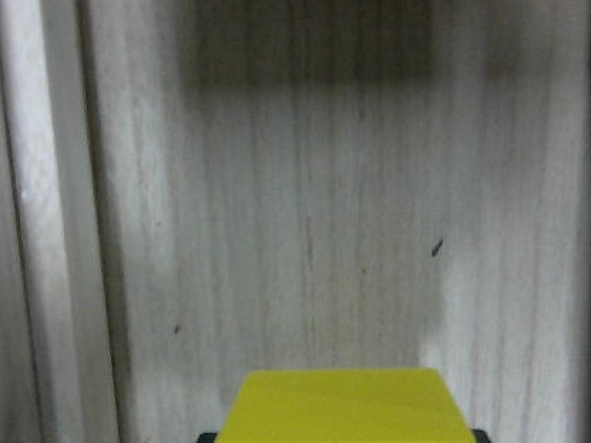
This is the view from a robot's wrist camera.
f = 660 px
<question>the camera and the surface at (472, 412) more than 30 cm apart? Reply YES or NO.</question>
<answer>NO</answer>
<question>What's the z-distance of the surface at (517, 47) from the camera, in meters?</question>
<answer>About 0.181 m</answer>
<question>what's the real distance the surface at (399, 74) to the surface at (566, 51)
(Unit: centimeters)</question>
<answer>About 4.7 cm</answer>
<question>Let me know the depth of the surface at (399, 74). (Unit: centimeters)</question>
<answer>About 17.8 cm</answer>
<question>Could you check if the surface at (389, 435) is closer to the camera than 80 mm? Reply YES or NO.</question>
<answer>NO</answer>
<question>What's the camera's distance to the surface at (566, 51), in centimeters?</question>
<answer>About 18.3 cm</answer>
